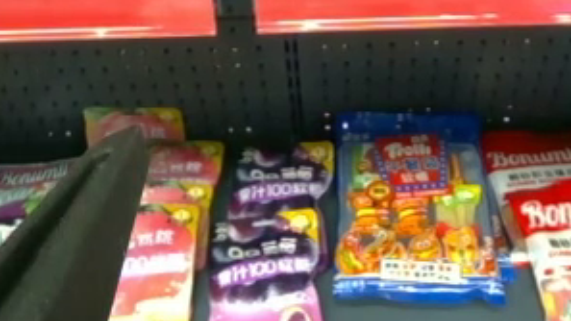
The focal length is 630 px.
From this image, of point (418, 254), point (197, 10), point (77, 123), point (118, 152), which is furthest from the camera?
point (77, 123)

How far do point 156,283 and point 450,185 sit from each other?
12.32 inches

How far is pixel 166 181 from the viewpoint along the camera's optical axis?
2.277 feet

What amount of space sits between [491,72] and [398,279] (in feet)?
0.886

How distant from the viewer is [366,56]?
678 mm

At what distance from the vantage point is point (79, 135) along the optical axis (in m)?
0.770

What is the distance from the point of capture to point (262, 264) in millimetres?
625

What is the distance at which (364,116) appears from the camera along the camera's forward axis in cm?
71.0

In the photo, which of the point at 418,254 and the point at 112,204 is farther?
the point at 418,254

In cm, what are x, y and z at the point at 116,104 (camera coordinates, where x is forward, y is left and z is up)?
(73.7, 18.9, 6.2)

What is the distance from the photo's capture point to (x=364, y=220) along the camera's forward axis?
2.057 ft

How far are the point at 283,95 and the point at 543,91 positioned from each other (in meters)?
0.303

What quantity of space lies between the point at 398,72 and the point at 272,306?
293 millimetres

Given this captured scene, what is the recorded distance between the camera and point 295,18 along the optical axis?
27.4cm

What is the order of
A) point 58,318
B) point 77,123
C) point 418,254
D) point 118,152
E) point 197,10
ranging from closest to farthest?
point 58,318, point 118,152, point 197,10, point 418,254, point 77,123

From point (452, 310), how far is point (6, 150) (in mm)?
556

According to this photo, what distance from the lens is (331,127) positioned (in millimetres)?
743

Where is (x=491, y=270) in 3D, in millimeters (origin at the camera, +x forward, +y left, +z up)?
(583, -200, -106)

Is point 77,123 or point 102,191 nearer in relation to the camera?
point 102,191

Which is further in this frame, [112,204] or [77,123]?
[77,123]

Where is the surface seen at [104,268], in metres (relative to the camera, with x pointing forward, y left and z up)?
(0.104, 0.029, -0.018)

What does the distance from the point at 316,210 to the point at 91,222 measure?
1.851ft

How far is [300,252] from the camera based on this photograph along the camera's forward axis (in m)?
0.631
